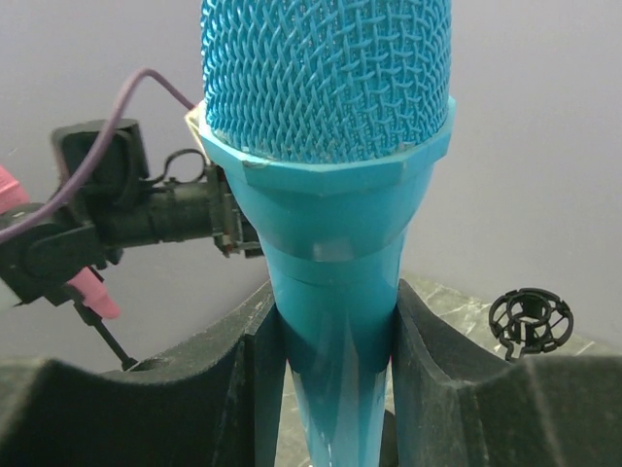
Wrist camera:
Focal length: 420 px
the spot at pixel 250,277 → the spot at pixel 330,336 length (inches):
35.7
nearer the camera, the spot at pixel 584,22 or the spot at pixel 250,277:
spot at pixel 584,22
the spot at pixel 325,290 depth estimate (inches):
3.7
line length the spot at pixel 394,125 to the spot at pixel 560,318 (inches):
20.5
